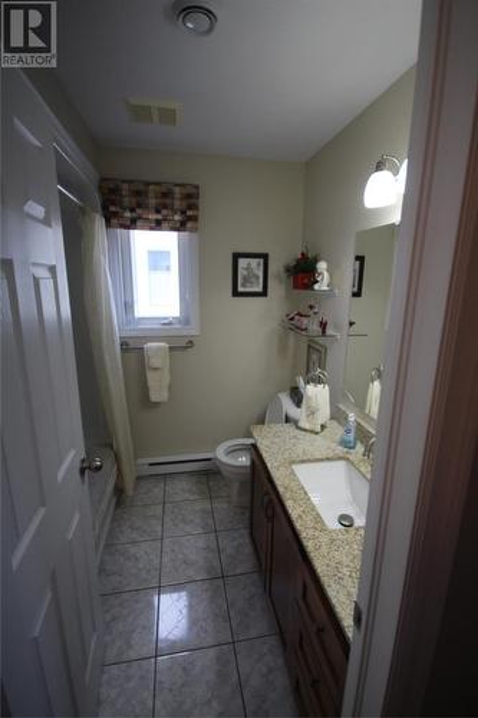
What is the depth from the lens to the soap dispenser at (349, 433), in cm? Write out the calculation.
Opposite edges: (353, 413), (346, 449)
Actual span parallel to the image plane ≈ 18.2 cm
Apparent span = sqrt((353 - 346)^2 + (449 - 413)^2) = 37 px
Focal length ≈ 310 px
Depth = focal length * actual span / apparent span = 310 * 18.2 / 37 = 152.5 cm
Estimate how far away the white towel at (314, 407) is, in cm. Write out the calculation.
Opposite edges: (319, 383), (312, 432)
Actual span parallel to the image plane ≈ 27.5 cm
Apparent span = sqrt((319 - 312)^2 + (432 - 383)^2) = 49 px
Depth = focal length * actual span / apparent span = 310 * 27.5 / 49 = 174.0 cm
